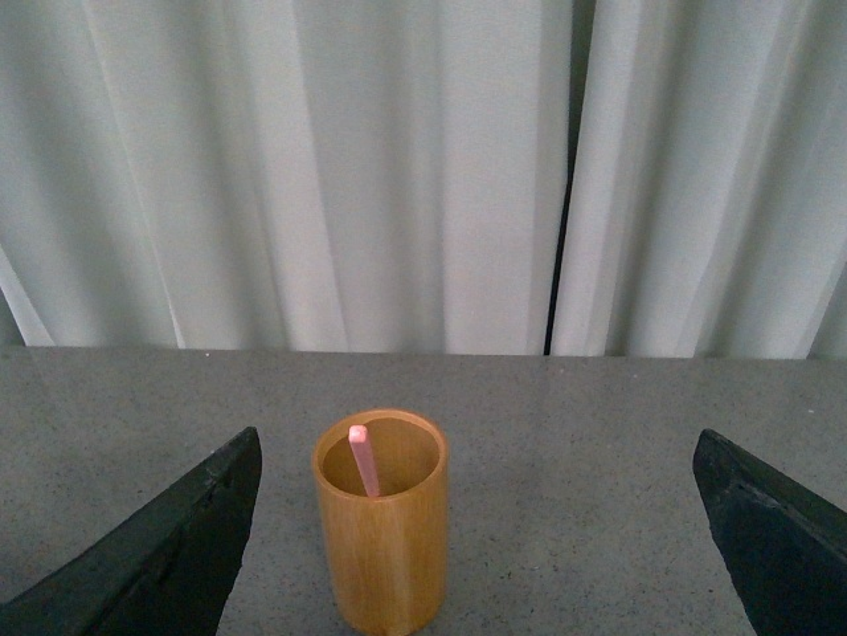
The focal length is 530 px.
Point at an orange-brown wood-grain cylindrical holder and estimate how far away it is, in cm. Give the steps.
Pixel: (381, 543)
Endpoints: (322, 522), (447, 522)
Size in pixels = 447 - 322 = 125 px
Physical size ~ 7.6 cm
Distance from the camera = focal length * physical size / size in pixels = 530 * 7.6 / 125 = 32.2 cm
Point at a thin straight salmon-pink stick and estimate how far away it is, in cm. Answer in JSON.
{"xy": [360, 461], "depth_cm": 23.9}
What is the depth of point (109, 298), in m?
0.660
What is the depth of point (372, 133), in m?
0.524
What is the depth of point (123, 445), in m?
0.509
